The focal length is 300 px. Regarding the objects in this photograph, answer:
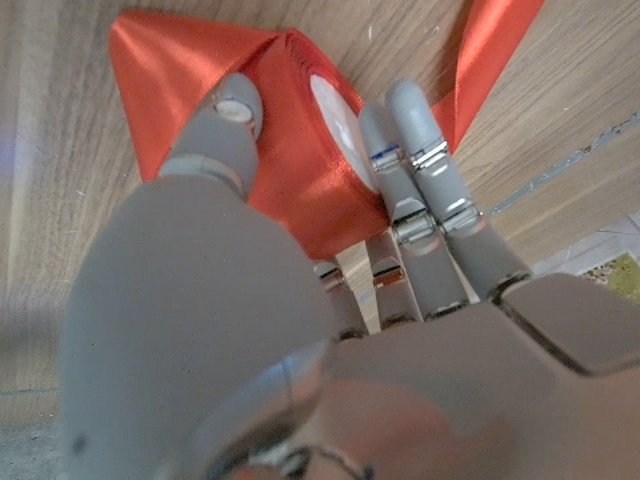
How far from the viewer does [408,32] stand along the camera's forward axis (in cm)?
13.6

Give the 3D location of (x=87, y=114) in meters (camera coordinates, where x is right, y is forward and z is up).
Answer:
(-0.099, 0.135, 0.050)

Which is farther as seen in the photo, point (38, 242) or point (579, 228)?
point (579, 228)

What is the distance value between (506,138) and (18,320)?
15.32 inches

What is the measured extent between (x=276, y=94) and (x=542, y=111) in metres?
0.19

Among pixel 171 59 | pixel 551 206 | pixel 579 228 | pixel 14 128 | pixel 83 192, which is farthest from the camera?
pixel 579 228

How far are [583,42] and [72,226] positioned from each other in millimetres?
307

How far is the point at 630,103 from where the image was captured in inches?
8.07

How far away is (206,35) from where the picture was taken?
0.10 m

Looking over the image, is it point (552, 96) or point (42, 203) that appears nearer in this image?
point (42, 203)

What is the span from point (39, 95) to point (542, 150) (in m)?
0.30

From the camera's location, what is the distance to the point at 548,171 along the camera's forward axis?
0.25 meters

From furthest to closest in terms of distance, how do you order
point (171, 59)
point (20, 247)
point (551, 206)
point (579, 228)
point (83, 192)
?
point (579, 228)
point (551, 206)
point (20, 247)
point (83, 192)
point (171, 59)

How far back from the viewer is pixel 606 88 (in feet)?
0.62

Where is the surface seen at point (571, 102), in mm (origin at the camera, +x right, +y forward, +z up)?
(169, 192, 85)

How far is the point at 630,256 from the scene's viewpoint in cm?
40.6

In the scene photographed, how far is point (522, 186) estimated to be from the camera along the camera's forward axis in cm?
25.6

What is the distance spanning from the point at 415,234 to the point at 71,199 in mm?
179

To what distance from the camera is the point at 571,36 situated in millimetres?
156

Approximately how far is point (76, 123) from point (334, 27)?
118mm

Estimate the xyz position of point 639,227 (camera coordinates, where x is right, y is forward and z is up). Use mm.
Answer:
(455, 398, 16)

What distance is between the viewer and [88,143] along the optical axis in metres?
0.14

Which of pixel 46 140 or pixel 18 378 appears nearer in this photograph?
pixel 46 140
